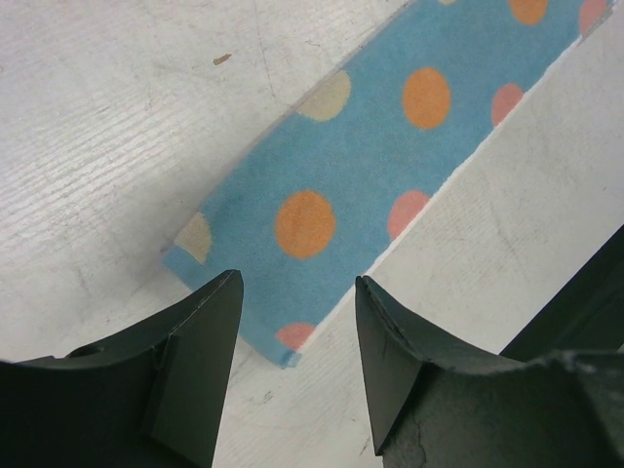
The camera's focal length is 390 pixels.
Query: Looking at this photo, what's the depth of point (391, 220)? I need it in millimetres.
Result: The camera is 294 mm from point (391, 220).
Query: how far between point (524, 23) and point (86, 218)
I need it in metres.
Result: About 0.367 m apart.
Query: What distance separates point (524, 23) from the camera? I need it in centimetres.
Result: Roughly 32.0 cm.
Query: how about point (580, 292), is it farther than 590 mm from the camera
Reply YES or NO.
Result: NO
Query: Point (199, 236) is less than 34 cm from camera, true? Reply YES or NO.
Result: YES
